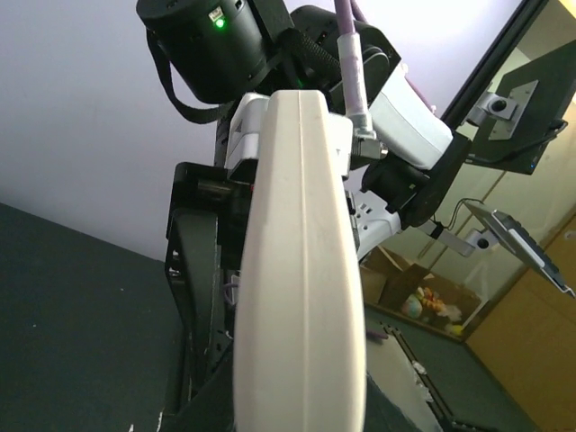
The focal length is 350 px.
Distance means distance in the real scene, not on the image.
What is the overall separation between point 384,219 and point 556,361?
126.97 inches

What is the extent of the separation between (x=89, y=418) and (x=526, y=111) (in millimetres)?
802

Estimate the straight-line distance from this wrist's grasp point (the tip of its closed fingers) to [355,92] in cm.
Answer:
10.0

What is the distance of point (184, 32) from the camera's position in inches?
6.87

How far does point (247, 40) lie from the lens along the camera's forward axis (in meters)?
0.191

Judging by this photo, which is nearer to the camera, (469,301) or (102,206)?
(102,206)

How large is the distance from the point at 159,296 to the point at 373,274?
269.3 centimetres

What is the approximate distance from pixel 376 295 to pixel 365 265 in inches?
13.76

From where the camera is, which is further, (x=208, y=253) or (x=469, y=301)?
(x=469, y=301)

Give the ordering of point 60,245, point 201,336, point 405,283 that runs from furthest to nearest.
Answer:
point 405,283 → point 60,245 → point 201,336

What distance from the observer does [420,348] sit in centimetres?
289.9

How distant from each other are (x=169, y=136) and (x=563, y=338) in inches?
133.10

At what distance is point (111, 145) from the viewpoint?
0.633 m

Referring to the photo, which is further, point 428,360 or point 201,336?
point 428,360

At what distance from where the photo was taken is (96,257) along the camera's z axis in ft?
1.918

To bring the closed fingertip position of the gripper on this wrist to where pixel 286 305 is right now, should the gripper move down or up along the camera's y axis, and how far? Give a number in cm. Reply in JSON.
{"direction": "up", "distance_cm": 1.8}

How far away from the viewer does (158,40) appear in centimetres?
18.7

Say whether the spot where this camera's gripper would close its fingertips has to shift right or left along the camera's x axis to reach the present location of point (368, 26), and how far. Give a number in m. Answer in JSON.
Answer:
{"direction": "right", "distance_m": 0.053}

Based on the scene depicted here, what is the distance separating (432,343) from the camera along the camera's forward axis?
3.138 metres

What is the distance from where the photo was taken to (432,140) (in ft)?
1.280

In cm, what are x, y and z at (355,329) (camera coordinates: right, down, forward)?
(1.1, 1.9, 6.1)

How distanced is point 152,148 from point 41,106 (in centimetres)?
18.5

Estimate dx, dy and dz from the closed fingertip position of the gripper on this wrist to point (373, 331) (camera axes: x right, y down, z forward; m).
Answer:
(0.203, 0.241, 0.758)

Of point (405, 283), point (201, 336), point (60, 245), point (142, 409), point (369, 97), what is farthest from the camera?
point (405, 283)

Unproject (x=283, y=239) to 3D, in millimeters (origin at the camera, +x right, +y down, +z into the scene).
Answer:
(-1, 4, 69)

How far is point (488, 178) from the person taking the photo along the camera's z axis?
9.236ft

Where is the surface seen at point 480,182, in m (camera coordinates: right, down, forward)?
(1.532, -0.290, 2.817)
